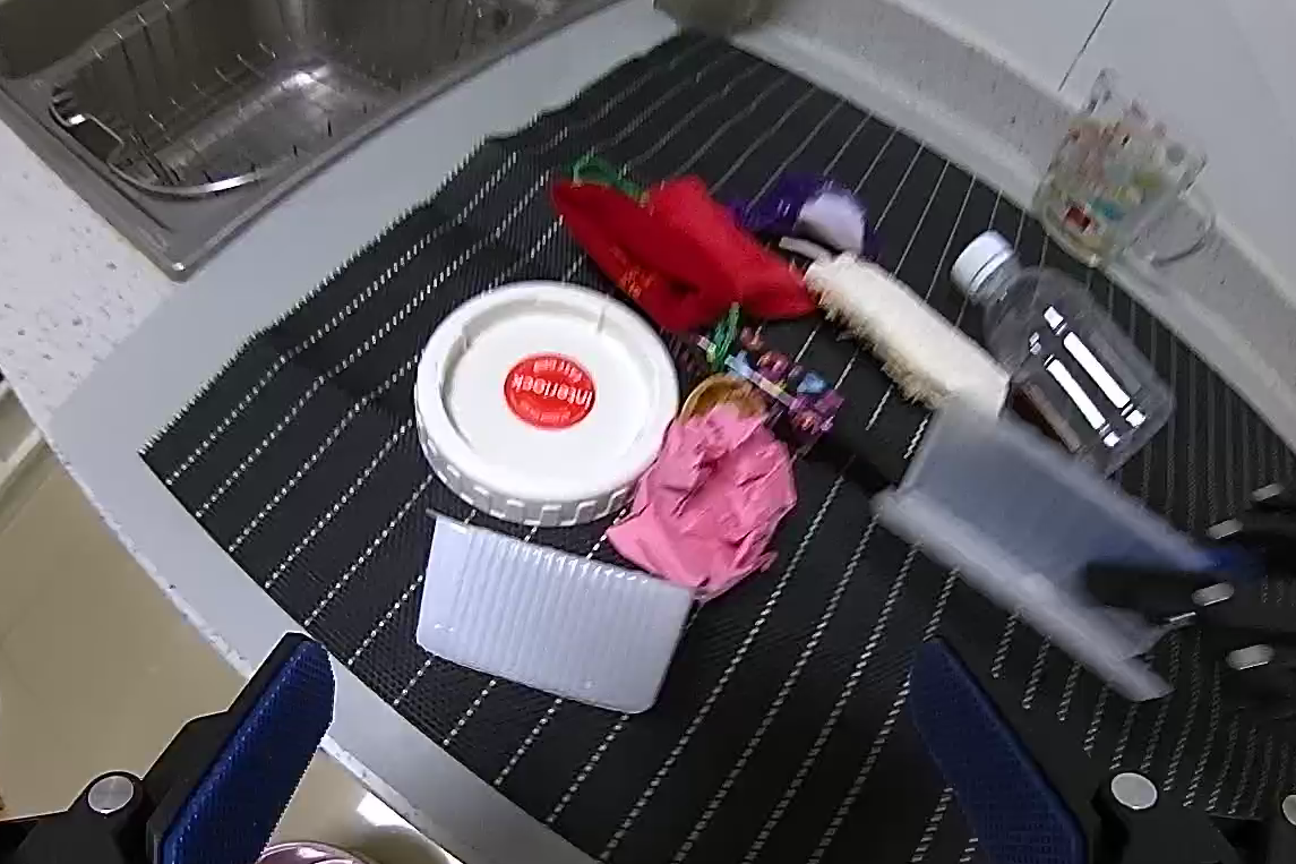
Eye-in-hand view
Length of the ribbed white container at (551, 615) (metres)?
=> 0.070 metres
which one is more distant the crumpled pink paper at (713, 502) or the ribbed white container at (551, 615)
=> the crumpled pink paper
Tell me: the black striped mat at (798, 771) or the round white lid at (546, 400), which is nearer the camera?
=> the black striped mat
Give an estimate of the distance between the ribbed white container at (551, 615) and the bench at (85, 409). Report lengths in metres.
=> 0.224 metres
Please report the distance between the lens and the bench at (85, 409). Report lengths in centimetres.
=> 23.1 centimetres
